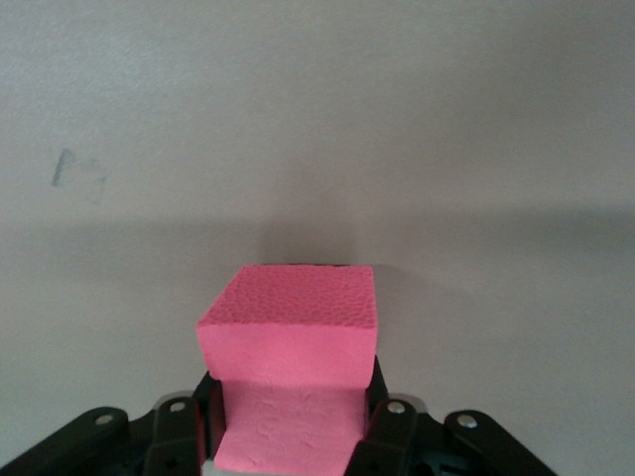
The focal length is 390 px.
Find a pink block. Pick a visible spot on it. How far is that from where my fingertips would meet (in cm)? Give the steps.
Where the fingertips would meet: pixel (296, 387), depth ≈ 16.4 cm
Pink block: pixel (288, 336), depth ≈ 12.1 cm
Forward = object depth - fingertip depth = 12.1 - 16.4 = -4.3 cm
Right of the fingertips ≈ 0.0 cm
Down from the fingertips ≈ -3.2 cm
Distance = sqrt(forward^2 + right^2 + down^2) = sqrt((-4.3)^2 + 0.0^2 + (-3.2)^2) = 5.4 cm
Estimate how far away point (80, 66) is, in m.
0.170
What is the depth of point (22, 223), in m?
0.191
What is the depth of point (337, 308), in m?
0.130
